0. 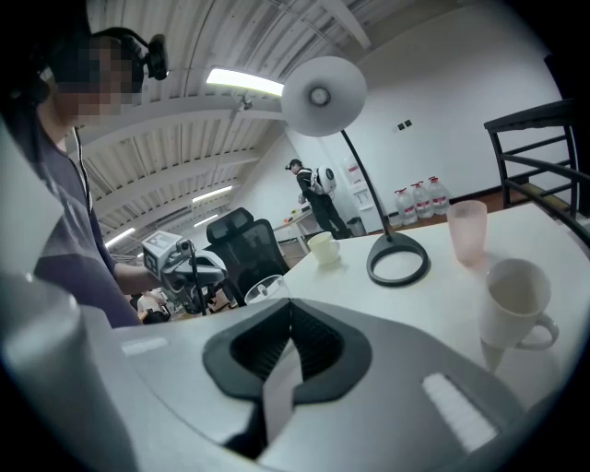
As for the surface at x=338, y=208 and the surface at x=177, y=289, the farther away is the surface at x=338, y=208.
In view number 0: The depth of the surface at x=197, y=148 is 2.22 m.
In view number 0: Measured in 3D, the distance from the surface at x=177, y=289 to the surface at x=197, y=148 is 3.14 m.
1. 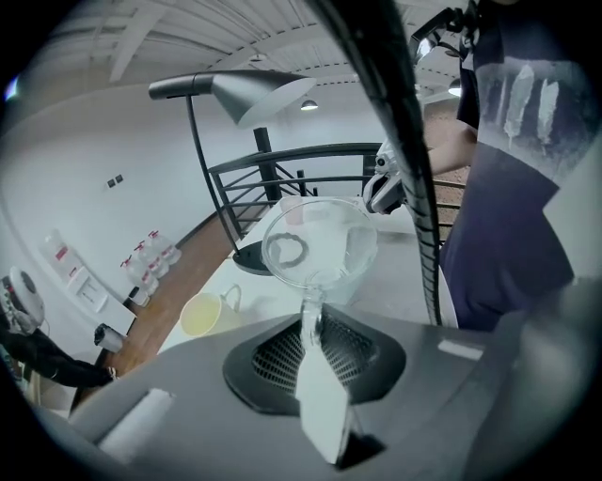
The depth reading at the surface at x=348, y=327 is 0.07 m.
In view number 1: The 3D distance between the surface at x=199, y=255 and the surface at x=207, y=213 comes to 0.97 m.
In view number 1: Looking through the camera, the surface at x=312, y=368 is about 0.18 m away.
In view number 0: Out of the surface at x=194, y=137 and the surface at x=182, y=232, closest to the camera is the surface at x=194, y=137.
